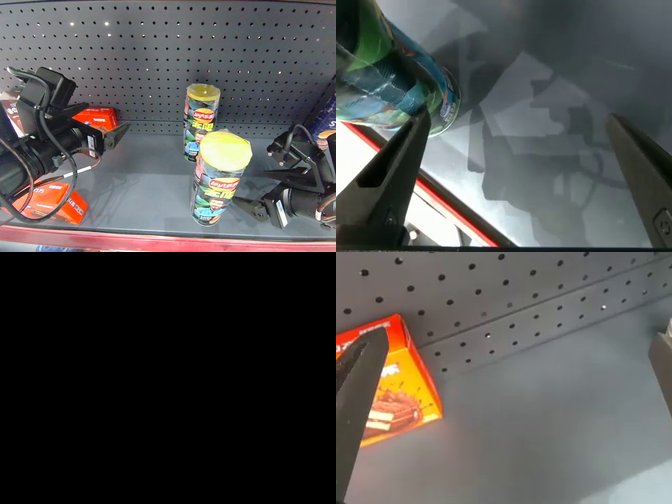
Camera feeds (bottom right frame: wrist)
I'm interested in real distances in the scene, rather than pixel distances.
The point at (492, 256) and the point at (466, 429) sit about 14.7 cm from each other.
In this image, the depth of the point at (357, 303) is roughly 23.5 cm.
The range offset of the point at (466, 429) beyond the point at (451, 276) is 5.0 cm.
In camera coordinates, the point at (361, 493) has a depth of 27.4 cm.
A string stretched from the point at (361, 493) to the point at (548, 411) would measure 16.9 cm.
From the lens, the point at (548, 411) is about 30.3 cm away.
